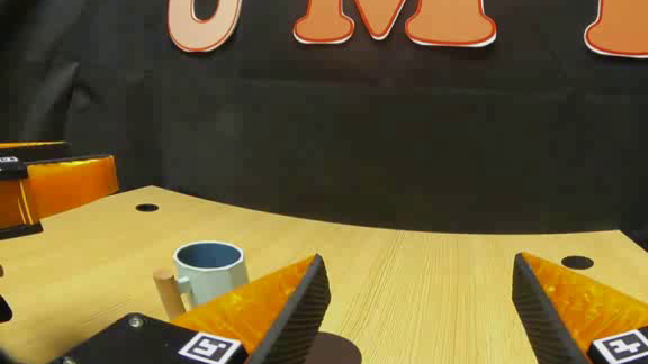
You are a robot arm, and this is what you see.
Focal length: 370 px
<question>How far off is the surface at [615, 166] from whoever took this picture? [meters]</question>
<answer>Roughly 0.440 meters.</answer>
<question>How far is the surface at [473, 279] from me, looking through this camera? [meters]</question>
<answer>Somewhere near 0.434 meters.</answer>
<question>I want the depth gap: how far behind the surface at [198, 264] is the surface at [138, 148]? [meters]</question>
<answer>0.526 meters.</answer>
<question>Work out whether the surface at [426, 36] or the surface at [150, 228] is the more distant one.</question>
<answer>The surface at [150, 228], I'd say.</answer>
